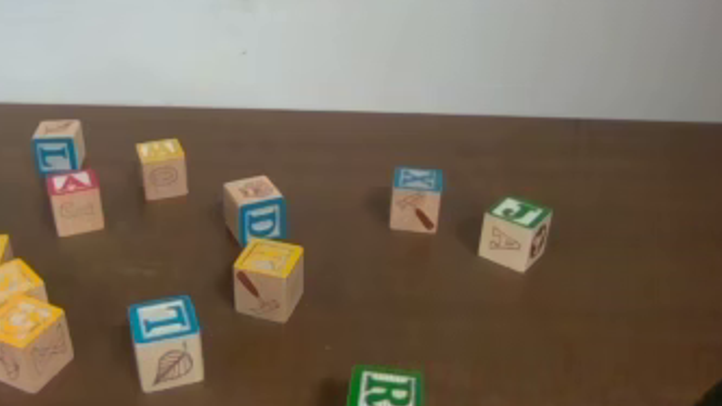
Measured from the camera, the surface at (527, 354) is 0.375m away.
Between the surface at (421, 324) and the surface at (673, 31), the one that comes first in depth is the surface at (421, 324).
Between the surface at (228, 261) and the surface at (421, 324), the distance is 0.123m.
